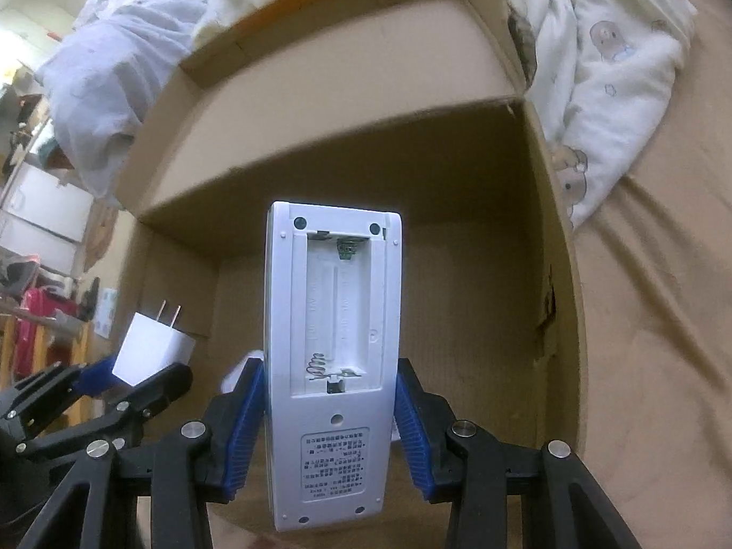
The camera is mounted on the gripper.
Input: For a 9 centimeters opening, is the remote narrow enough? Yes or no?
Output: yes
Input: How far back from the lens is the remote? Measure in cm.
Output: 10.8 centimeters
